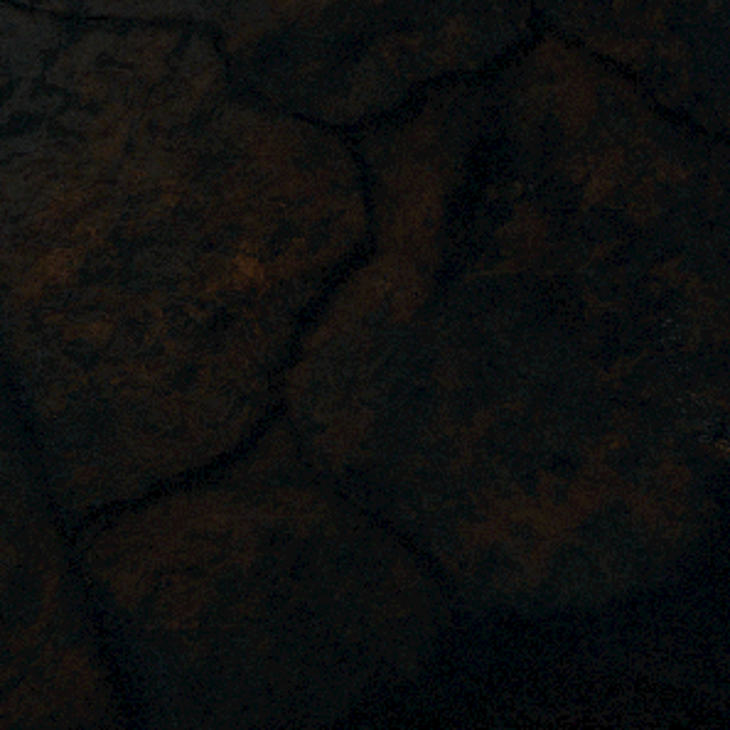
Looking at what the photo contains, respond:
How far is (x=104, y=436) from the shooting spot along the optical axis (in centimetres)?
326

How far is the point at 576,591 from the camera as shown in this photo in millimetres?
3563

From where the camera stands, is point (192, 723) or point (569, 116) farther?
point (569, 116)

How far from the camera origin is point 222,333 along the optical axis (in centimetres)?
340

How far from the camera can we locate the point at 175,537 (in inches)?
124

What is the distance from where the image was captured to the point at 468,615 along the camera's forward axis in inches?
134

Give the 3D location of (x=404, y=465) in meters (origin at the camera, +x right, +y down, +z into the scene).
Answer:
(0.16, 0.48, 3.72)

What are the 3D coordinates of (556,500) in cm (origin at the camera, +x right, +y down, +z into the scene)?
(83, 62, 370)

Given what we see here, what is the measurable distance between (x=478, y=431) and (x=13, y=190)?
7.82ft

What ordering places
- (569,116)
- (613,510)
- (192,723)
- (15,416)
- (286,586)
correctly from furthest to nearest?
(569,116), (613,510), (15,416), (286,586), (192,723)

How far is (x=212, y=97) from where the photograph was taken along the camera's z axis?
3.46m

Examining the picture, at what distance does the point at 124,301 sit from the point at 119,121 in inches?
31.1

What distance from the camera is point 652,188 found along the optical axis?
404 cm

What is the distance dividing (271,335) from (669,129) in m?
2.22

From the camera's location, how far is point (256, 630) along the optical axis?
301 cm

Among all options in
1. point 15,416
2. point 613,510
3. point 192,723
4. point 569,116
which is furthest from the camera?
point 569,116

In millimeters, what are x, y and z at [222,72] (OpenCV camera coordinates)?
(-653, -1298, 3490)

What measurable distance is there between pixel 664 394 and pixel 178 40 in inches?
109

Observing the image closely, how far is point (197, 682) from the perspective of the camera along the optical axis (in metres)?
2.91

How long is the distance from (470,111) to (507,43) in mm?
355

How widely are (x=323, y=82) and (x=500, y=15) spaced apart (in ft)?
3.09

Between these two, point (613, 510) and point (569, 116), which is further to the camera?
point (569, 116)

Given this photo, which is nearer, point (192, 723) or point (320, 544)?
point (192, 723)
